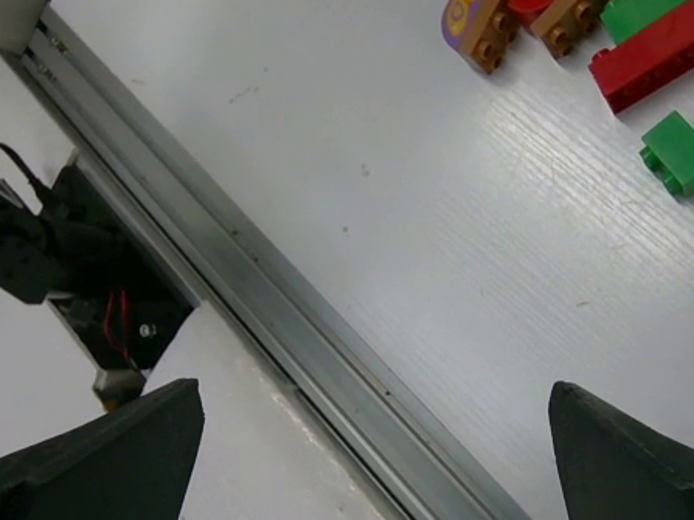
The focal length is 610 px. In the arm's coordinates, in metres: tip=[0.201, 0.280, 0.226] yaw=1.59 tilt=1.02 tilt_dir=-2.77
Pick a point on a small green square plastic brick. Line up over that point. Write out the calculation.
Small green square plastic brick: at (674, 154)
Spot straight below the gripper: (577, 369)
Gap right in the picture: about 0.054 m
Gap up in the picture: about 0.101 m
Picture right, in the arm's axes = (cos(yaw), sin(yaw)) = (cos(1.59), sin(1.59)) = (-0.019, 1.000)
Picture up, in the arm's axes = (-sin(yaw), cos(yaw)) = (-1.000, -0.019)
Move = gap right * picture right + gap up * picture up = 0.054 * (-0.019, 1.000) + 0.101 * (-1.000, -0.019) = (-0.102, 0.052) m
Goal = tip + move = (0.201, 0.280) + (-0.102, 0.052) = (0.099, 0.332) m
Distance to move = sqrt((-0.102)^2 + 0.052^2) = 0.114 m
Lined up to begin with (within 0.02 m)? 0.114 >= 0.02, so no
